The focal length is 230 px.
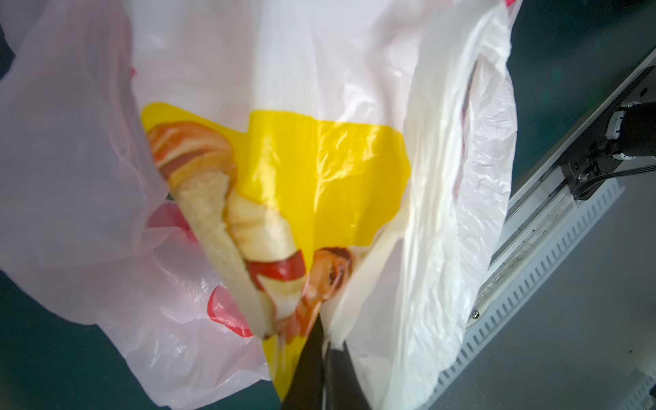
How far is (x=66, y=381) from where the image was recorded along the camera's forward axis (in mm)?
183

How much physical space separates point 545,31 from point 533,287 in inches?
11.76

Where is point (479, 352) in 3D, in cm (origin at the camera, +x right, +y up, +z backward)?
(20.1, -18.6, -29.7)

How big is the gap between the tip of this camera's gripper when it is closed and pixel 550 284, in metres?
0.389

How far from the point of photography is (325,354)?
0.072 m

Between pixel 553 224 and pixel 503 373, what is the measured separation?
202mm

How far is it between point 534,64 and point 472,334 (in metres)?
0.313

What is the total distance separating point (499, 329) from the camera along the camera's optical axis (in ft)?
0.989

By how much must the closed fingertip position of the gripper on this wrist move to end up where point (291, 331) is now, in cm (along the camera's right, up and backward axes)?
(-1.4, -0.3, -0.3)

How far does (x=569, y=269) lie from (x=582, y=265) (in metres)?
0.026

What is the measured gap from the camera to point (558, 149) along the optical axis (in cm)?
29.3

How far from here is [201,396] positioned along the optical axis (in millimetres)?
199

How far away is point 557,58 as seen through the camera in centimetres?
27.4

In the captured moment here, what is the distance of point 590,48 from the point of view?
11.27 inches

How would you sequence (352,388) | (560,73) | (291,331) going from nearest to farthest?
(352,388), (291,331), (560,73)

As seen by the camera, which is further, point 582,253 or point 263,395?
point 582,253

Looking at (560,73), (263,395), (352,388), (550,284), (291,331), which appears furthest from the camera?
(550,284)

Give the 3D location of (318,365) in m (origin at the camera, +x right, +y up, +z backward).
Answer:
(-0.002, -0.046, -0.068)

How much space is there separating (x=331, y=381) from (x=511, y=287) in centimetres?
34.4

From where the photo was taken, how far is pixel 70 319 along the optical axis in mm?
177

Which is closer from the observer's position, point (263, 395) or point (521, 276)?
point (263, 395)

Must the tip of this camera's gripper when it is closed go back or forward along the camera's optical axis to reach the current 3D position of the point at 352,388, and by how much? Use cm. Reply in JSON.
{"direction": "back", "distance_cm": 3.4}

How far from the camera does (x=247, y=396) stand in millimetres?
223

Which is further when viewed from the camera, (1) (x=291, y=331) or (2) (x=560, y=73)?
(2) (x=560, y=73)

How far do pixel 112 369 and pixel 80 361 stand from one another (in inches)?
0.91

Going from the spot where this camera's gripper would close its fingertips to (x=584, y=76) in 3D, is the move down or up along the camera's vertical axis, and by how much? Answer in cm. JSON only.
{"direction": "up", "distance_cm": 19.6}

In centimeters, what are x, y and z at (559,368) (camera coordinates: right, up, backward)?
(35.2, -23.8, -34.4)
